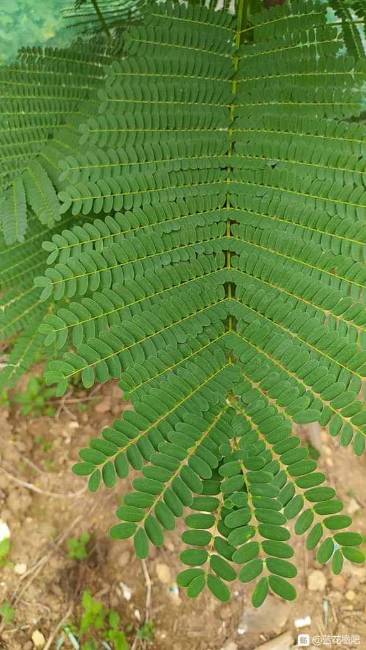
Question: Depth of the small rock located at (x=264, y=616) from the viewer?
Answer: 419 millimeters or so.

